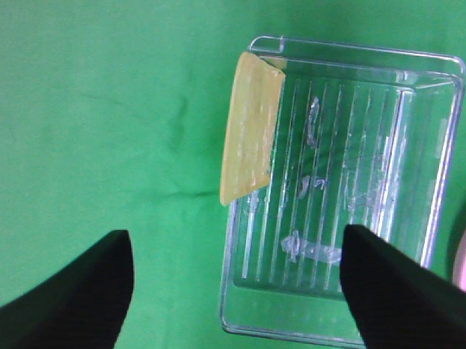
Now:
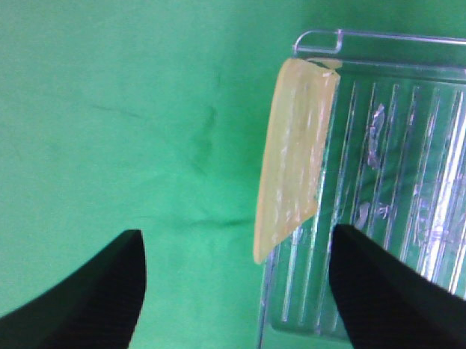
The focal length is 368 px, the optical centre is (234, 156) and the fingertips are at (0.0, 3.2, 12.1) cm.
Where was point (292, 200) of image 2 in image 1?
[250, 168]
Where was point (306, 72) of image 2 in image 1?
[258, 66]
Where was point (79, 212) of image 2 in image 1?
[68, 188]
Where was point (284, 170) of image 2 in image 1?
[243, 141]
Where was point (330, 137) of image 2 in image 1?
[278, 123]
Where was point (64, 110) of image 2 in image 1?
[57, 99]
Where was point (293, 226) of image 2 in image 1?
[251, 189]
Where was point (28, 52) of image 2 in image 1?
[26, 49]
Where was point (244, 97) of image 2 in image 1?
[210, 90]
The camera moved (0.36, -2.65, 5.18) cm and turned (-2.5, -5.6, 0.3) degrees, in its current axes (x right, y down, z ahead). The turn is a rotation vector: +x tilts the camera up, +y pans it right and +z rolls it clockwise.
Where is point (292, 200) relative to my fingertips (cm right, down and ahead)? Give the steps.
Same point in image 1: (250, 168)
Lens distortion: small
Corrected for the turn = (250, 168) rotated by (2.5, 5.6, -0.3) degrees = (286, 152)
Disparity in y = 152 − 200 = -48 px
Pixels from centre = 152 − 156 = -4 px
Depth = (focal length × move down − pixels from centre × move ahead) / disparity = (368 × (-2.65) − (-4) × 5.18) / (-48) = (-975.2 − (-20.72)) / (-48) = -954.48 / (-48) = 19.9 cm
Right of the camera = (x − centre x) × depth / focal length = (292 − 234) × 19.9 / 368 = 3.1 cm
Down from the camera = (y − centre y) × depth / focal length = (200 − 156) × 19.9 / 368 = 2.4 cm
Offset = (right, down, depth) − fingertips = (3.1, 2.4, 19.9) − (0.0, 3.2, 12.1) = (3.1, -0.8, 7.8) cm
Between the fingers? no
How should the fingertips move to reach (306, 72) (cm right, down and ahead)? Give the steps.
Same point in image 1: (258, 66)
Lens distortion: small
Corrected for the turn = (258, 66) rotated by (2.5, 5.6, -0.3) degrees = (294, 47)
Disparity in y = 47 − 72 = -25 px
Pixels from centre = 47 − 156 = -109 px
Depth = (focal length × move down − pixels from centre × move ahead) / disparity = (368 × (-2.65) − (-109) × 5.18) / (-25) = (-975.2 − (-564.62)) / (-25) = -410.58 / (-25) = 16.4 cm
Right of the camera = (x − centre x) × depth / focal length = (306 − 234) × 16.4 / 368 = 3.2 cm
Down from the camera = (y − centre y) × depth / focal length = (72 − 156) × 16.4 / 368 = -3.7 cm
Offset = (right, down, depth) − fingertips = (3.2, -3.7, 16.4) − (0.0, 3.2, 12.1) = (3.2, -6.9, 4.3) cm
Between the fingers? no
